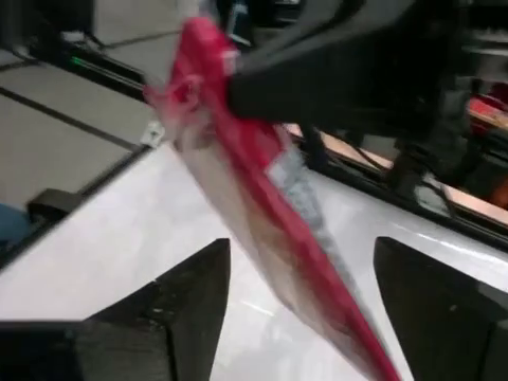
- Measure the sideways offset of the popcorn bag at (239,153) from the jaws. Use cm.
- left by 1.9 cm
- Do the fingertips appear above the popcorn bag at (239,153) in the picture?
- no
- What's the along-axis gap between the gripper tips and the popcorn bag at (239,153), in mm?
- 10 mm
